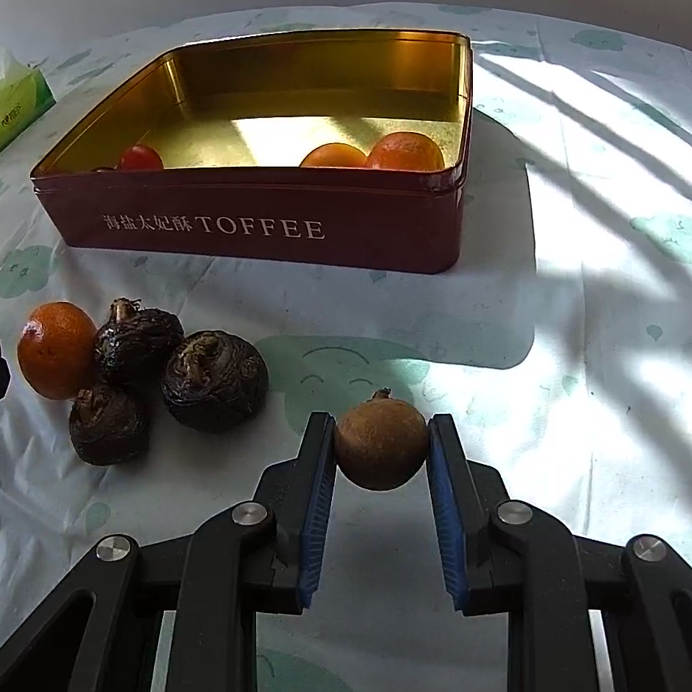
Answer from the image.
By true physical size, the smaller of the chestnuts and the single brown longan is the single brown longan.
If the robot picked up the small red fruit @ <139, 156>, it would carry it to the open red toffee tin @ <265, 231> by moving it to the right in the frame.
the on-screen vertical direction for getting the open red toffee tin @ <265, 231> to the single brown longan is down
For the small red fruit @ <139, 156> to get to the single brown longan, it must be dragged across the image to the right.
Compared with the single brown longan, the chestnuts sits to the left in the photo.
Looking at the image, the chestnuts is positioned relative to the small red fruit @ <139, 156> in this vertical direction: down.
